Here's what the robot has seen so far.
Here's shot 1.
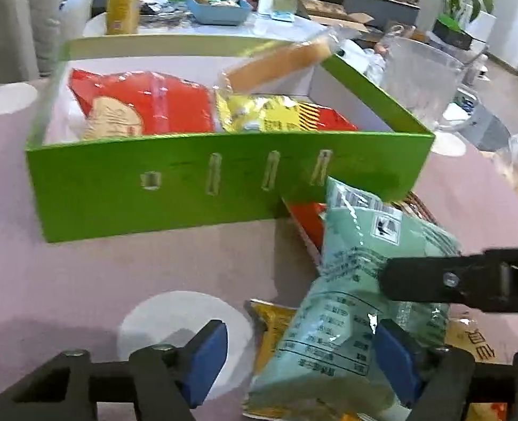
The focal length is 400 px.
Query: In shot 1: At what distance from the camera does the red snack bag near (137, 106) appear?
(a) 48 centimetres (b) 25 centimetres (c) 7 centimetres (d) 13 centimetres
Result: (b) 25 centimetres
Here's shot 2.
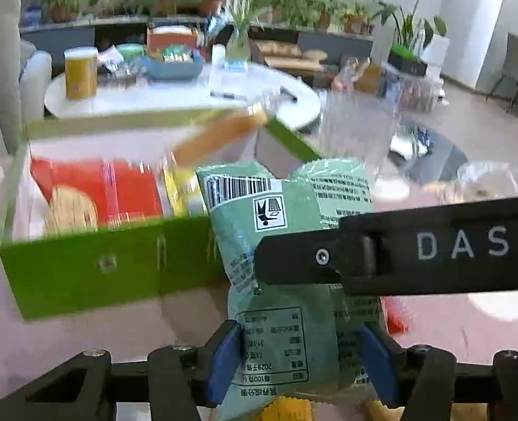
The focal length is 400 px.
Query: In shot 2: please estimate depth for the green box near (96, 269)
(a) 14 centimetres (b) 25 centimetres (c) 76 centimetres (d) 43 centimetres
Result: (b) 25 centimetres
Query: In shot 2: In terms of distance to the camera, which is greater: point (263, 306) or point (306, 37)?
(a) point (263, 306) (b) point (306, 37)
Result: (b) point (306, 37)
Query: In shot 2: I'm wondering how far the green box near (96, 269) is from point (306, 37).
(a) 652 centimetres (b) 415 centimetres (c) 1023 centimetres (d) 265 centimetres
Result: (d) 265 centimetres
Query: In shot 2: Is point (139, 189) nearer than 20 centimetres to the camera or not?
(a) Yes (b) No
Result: (b) No
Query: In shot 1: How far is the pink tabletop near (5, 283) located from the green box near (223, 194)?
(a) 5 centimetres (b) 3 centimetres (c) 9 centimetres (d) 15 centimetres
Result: (d) 15 centimetres
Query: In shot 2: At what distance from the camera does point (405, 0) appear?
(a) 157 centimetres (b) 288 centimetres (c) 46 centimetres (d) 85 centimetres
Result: (b) 288 centimetres
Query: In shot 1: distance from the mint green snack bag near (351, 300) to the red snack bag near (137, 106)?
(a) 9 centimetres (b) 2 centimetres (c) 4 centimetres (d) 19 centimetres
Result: (d) 19 centimetres
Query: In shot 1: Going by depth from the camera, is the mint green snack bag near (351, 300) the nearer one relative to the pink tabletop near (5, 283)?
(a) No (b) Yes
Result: (b) Yes
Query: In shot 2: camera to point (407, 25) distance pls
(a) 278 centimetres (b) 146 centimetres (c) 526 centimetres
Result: (a) 278 centimetres
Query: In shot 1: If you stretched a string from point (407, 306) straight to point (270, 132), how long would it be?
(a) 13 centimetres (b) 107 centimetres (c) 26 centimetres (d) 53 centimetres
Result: (a) 13 centimetres
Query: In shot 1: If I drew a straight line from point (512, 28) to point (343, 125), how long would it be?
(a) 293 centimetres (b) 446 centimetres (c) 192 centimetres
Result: (b) 446 centimetres
